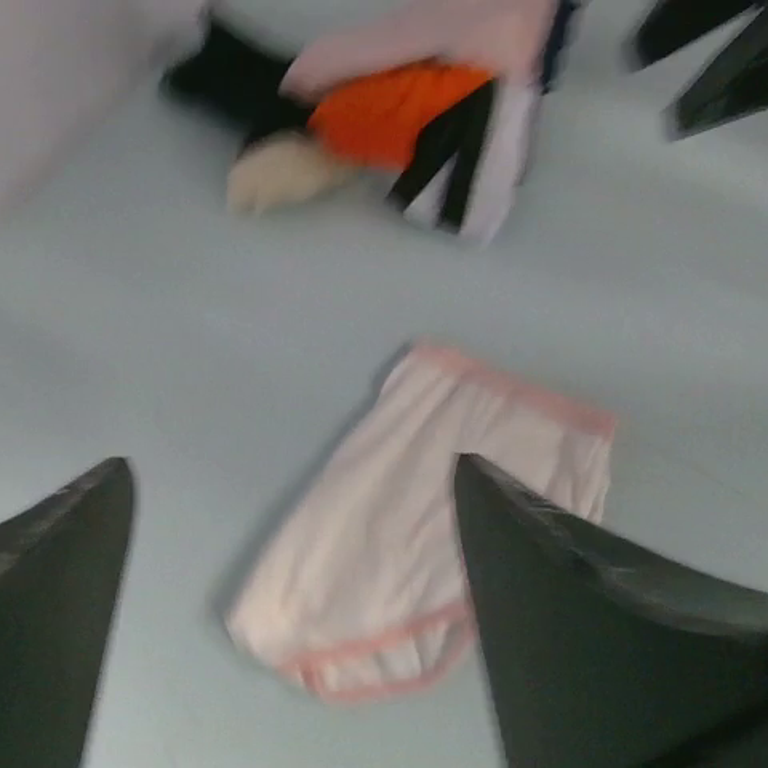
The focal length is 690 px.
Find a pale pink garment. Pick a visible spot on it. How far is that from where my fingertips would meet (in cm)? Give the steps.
Where the fingertips would meet: pixel (291, 473), depth: about 14.9 cm
Pale pink garment: pixel (485, 32), depth: about 46.4 cm
Ahead = object depth - fingertip depth = 46.4 - 14.9 = 31.5 cm
Right of the fingertips: about 12.8 cm
Down from the fingertips: about -25.8 cm
Total distance = sqrt(ahead^2 + right^2 + down^2) = sqrt(31.5^2 + 12.8^2 + (-25.8)^2) = 42.7 cm
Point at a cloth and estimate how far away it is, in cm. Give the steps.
Location: (352, 615)
Opposite edges: (316, 695), (537, 386)
Size in pixels = sqrt((537 - 316)^2 + (695 - 386)^2) = 380 px
Actual size: about 22.1 cm
Distance from the camera = focal length * actual size / size in pixels = 690 * 22.1 / 380 = 40.1 cm
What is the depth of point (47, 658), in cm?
9.9
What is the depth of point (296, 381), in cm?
44.7
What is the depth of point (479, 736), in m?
0.352
